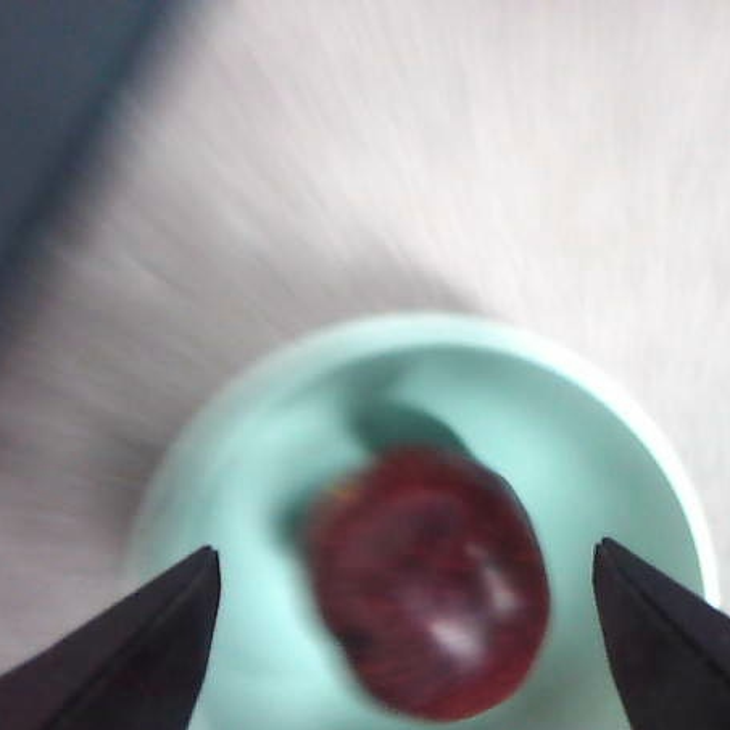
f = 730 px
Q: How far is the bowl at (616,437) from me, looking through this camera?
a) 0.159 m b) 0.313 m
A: a)
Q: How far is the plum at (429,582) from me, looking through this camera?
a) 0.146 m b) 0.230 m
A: a)
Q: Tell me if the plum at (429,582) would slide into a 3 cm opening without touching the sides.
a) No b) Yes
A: a)
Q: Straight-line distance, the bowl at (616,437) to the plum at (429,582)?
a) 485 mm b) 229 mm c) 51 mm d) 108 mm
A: c)
